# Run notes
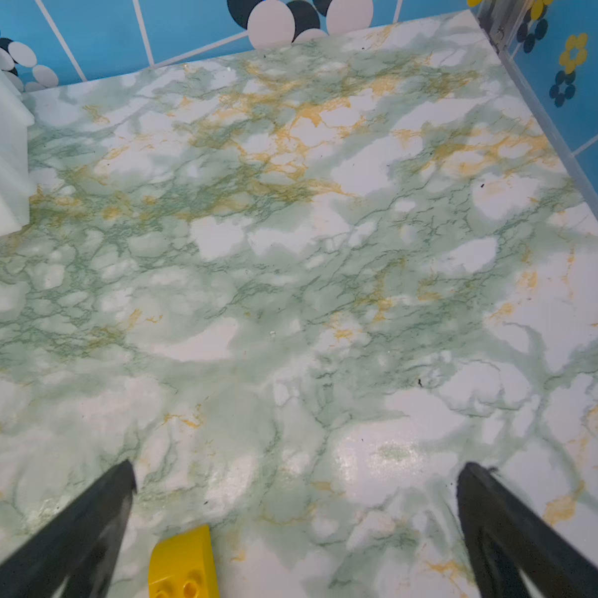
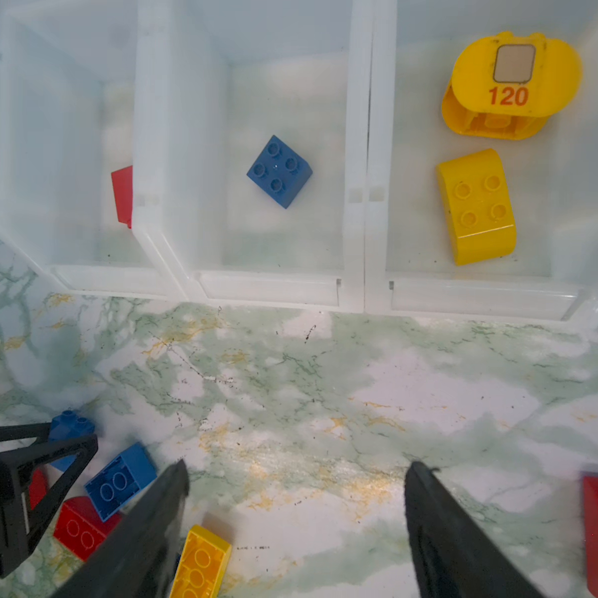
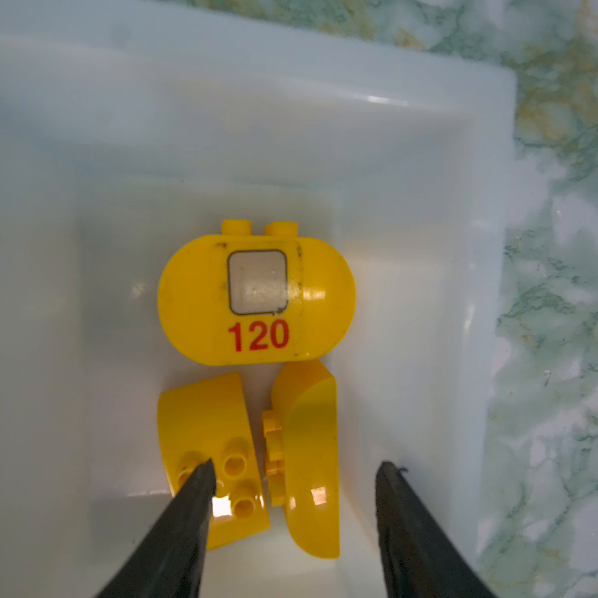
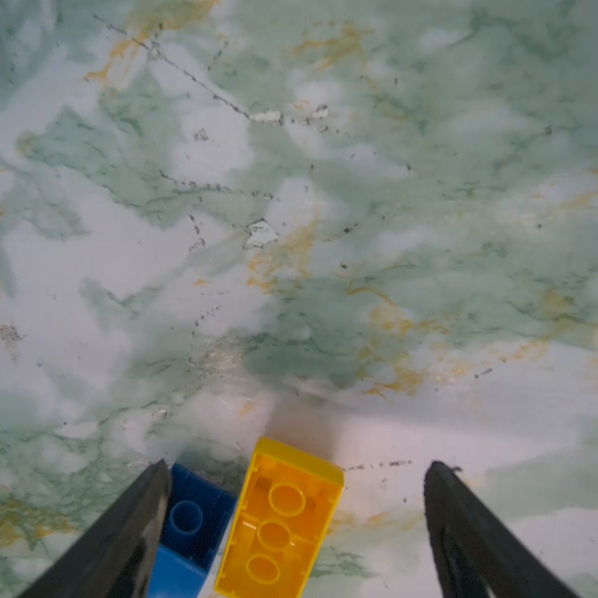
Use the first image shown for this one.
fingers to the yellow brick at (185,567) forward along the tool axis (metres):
0.041
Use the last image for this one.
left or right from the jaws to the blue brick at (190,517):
left
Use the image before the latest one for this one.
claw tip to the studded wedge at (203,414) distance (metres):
0.044
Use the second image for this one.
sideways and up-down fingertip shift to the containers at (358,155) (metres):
0.033 to the right, 0.070 up
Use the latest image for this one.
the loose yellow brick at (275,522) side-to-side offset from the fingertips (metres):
0.005 to the left
